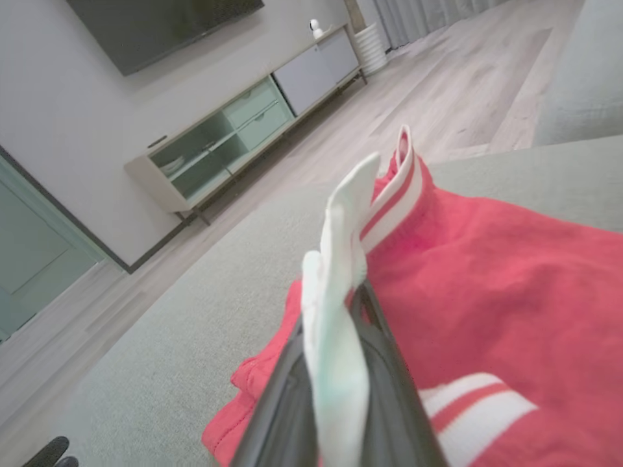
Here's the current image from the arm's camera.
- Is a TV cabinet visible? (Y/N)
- Y
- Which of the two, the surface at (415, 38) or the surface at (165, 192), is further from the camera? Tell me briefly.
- That would be the surface at (415, 38).
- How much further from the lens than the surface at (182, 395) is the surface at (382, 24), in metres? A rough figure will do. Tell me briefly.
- Approximately 3.2 m.
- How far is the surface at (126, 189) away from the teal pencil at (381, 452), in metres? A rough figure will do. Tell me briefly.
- I'd need a view that shows the teal pencil, and this one doesn't.
